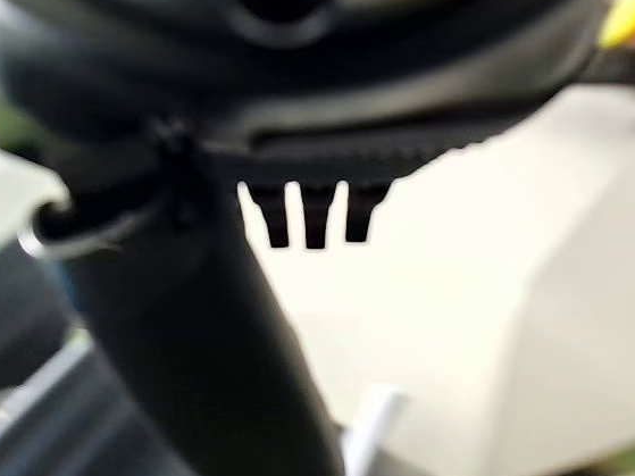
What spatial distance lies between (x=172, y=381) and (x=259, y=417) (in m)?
0.02

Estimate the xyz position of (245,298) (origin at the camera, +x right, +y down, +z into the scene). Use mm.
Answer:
(-14, 12, 69)

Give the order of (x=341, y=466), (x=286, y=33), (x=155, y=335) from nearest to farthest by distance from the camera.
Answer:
(x=286, y=33), (x=155, y=335), (x=341, y=466)

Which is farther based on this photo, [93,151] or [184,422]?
[184,422]

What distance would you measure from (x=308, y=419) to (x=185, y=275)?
0.172 feet

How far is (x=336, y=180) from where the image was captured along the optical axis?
8.6 centimetres

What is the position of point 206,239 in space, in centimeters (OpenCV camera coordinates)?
(-2.0, 0.0, 6.1)

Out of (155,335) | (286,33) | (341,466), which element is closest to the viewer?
(286,33)

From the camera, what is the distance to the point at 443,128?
6.1cm

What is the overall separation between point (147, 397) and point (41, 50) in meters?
0.07

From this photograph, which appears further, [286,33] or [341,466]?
[341,466]

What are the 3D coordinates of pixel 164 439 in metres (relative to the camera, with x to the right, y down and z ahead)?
(-0.038, 0.050, 0.084)

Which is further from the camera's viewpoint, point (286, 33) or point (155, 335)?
point (155, 335)

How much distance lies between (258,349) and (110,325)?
29 millimetres

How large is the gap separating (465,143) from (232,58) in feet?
0.14

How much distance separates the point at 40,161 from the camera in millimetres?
62

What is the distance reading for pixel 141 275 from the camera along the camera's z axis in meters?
0.06

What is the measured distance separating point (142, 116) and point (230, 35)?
1.7 cm

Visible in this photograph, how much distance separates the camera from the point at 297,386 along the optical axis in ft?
0.27

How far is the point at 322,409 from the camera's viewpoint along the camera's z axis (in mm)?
94

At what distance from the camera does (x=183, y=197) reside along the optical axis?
5.7 centimetres

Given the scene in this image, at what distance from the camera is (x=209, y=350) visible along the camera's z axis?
0.232 feet

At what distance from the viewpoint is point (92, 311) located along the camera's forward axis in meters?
0.06
